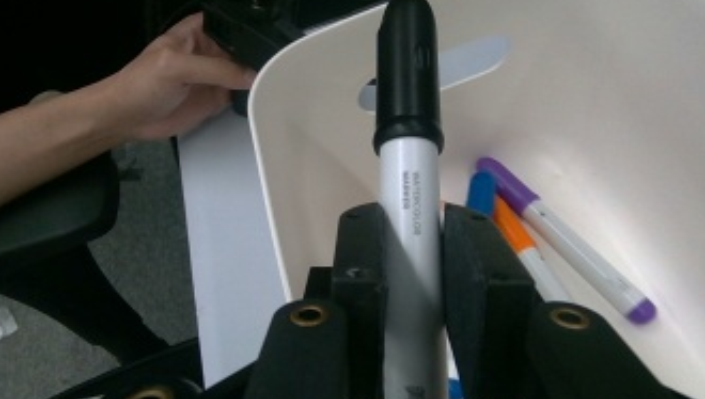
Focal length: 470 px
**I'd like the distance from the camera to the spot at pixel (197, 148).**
Roughly 39.1 cm.

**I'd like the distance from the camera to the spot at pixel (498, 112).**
Roughly 28.0 cm.

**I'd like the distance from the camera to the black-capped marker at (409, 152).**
Roughly 9.7 cm.

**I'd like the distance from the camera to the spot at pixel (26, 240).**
Roughly 33.4 cm.

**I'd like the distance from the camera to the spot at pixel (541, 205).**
Roughly 27.9 cm.

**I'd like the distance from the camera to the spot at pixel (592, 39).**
Roughly 23.3 cm.

